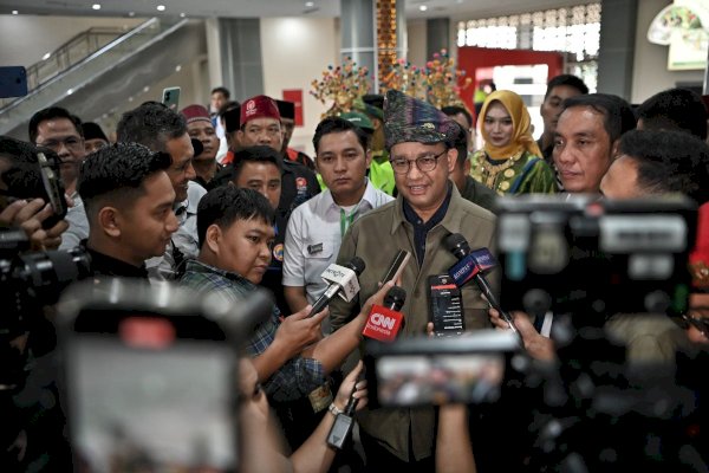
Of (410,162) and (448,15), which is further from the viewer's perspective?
(448,15)

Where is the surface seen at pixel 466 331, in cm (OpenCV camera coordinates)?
(24, 20, 124)

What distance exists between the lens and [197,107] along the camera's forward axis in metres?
3.39

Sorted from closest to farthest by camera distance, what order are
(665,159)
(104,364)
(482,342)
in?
(104,364) < (482,342) < (665,159)

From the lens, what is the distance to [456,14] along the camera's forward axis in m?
12.4

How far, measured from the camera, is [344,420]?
3.42ft

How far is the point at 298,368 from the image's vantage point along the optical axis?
1254mm

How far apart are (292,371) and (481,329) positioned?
0.47 meters

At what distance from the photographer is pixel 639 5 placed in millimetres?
8461

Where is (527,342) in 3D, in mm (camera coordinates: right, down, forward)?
(279, 170, 926)

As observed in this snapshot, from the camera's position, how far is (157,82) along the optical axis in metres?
10.5

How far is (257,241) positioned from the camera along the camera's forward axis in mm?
1413

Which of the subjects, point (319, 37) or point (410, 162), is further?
point (319, 37)

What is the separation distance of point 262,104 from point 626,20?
24.5 ft

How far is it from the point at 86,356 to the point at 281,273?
5.38 feet

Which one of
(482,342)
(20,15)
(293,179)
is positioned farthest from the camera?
(20,15)

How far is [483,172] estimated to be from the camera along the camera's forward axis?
2926 mm

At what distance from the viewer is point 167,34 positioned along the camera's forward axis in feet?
34.5

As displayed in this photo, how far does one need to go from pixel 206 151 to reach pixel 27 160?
160 cm

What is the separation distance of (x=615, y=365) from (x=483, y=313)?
66cm

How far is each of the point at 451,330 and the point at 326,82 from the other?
11.0 ft

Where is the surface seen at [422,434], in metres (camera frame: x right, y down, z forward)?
(0.16, 0.47, 1.36)

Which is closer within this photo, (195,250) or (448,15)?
(195,250)
